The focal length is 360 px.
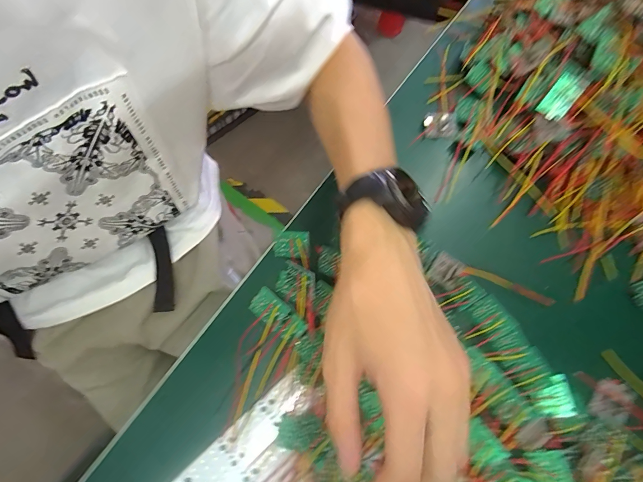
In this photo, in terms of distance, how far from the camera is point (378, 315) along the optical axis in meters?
0.21

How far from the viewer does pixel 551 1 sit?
43.9cm

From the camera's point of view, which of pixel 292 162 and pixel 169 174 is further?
pixel 292 162

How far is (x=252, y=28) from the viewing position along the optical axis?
27.4 cm

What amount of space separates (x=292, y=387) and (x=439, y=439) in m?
0.17

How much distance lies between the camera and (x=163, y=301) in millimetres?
420

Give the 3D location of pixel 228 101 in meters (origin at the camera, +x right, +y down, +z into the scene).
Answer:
(-0.089, -0.130, 0.336)

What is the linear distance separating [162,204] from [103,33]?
0.18m

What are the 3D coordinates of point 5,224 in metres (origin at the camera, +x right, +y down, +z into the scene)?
(-0.267, -0.014, 0.287)

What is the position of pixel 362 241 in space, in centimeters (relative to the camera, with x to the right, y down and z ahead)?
(2.5, 0.0, 23.8)

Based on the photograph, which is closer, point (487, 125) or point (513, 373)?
point (513, 373)

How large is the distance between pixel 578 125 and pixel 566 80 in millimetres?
47

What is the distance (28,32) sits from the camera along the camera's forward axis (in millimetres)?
194

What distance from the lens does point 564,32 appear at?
1.361 feet

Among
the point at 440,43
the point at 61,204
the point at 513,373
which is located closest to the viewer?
the point at 61,204

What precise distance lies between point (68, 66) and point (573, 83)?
0.45 metres

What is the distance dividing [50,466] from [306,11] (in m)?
1.22

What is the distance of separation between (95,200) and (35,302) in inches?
7.14

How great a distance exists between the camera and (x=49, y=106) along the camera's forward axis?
0.785ft

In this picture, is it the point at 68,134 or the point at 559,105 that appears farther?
the point at 559,105

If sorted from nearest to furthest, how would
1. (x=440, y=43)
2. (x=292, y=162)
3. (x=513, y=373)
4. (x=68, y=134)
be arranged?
1. (x=68, y=134)
2. (x=513, y=373)
3. (x=440, y=43)
4. (x=292, y=162)

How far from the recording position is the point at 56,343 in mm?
437

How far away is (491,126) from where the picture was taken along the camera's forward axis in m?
0.42
